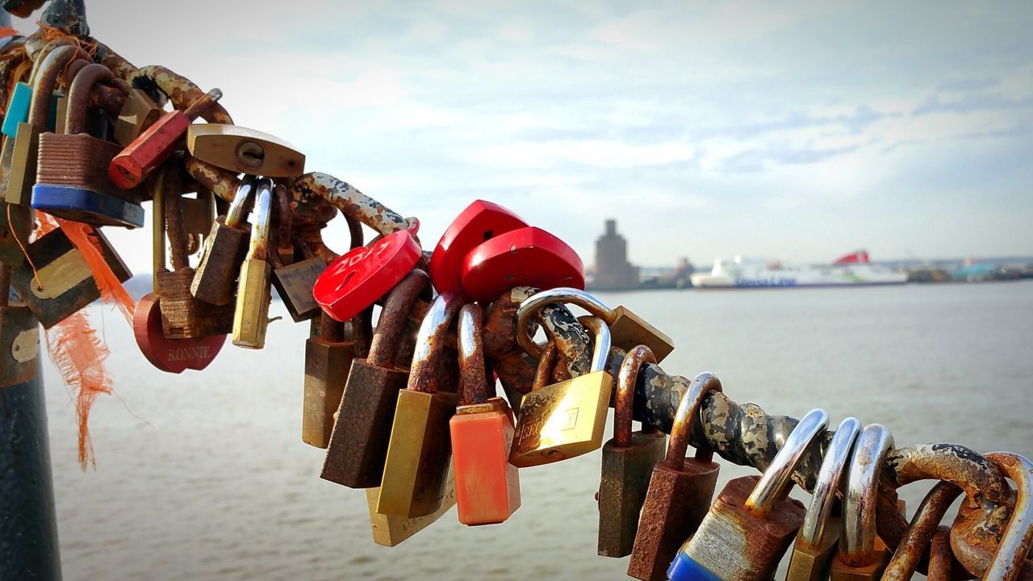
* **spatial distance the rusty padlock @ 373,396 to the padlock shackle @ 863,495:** 14.7 cm.
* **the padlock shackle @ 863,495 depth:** 30.6 cm.
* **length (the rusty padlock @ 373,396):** 6.8 cm.
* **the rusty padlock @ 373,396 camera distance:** 37.3 cm.
